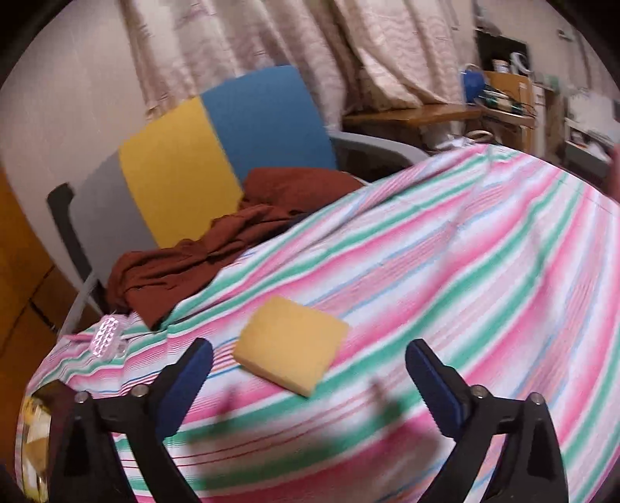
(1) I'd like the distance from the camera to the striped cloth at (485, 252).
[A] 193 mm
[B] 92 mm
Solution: [A]
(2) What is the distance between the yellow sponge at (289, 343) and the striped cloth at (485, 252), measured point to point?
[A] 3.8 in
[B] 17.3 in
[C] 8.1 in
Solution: [C]
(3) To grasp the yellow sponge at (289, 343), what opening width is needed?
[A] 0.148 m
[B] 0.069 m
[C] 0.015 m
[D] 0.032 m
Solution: [B]
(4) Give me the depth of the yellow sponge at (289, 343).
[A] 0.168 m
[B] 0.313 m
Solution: [A]
